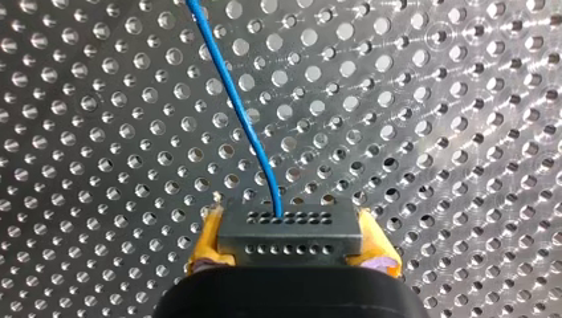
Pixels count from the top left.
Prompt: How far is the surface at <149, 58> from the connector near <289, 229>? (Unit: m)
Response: The distance is about 0.165 m.

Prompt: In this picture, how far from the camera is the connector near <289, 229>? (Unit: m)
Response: It's about 0.122 m away.

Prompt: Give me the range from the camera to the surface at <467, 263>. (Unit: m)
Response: Around 0.261 m.

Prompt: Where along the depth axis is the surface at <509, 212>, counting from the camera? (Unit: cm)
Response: Maybe 24.8 cm.

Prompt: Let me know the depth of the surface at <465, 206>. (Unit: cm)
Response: About 24.9 cm.

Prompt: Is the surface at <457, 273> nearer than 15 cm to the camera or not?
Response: no

